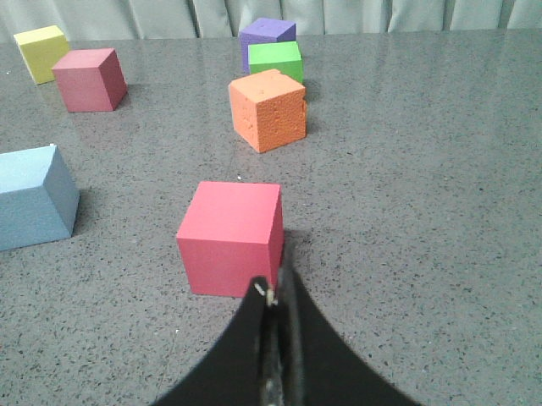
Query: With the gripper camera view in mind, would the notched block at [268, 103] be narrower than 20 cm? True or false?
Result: True
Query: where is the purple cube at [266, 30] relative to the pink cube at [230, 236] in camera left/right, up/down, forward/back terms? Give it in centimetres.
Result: right 2.2, up 25.2, forward 30.4
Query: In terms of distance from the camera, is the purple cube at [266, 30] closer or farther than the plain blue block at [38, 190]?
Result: farther
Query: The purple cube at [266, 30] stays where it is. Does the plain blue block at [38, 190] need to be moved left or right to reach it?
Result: right
